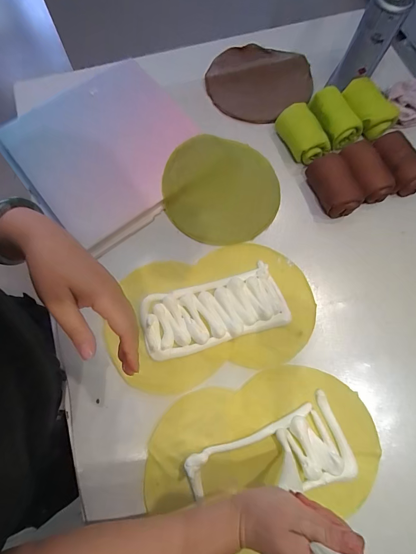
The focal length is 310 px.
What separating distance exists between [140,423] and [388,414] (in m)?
0.397

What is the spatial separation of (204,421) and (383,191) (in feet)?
1.525

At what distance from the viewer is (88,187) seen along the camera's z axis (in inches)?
21.53

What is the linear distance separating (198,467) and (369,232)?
464 mm

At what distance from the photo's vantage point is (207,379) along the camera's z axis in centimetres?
45.1

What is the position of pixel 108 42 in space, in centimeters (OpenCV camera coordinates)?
(-39.9, -94.2, 122.9)

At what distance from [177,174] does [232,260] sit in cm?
17.5

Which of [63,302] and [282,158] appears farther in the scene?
[282,158]

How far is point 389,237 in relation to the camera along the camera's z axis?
536 mm

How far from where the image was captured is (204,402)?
442mm

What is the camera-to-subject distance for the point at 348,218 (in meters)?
0.542

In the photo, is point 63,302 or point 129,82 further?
point 129,82

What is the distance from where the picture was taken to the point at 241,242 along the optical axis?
521 millimetres

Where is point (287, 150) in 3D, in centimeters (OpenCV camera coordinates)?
(15.3, -24.5, 59.1)

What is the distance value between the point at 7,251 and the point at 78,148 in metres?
0.319

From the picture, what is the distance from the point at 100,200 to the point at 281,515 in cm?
52.1

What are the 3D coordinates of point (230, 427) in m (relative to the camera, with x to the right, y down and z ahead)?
(0.032, 0.211, 0.430)

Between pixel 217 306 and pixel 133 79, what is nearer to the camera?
pixel 217 306

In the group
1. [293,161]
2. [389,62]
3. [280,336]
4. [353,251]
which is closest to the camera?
[280,336]

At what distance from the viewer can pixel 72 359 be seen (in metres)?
0.455

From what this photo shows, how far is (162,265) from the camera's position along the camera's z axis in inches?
19.84

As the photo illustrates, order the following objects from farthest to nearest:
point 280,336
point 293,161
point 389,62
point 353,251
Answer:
point 389,62 → point 293,161 → point 353,251 → point 280,336

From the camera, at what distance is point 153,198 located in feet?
1.746
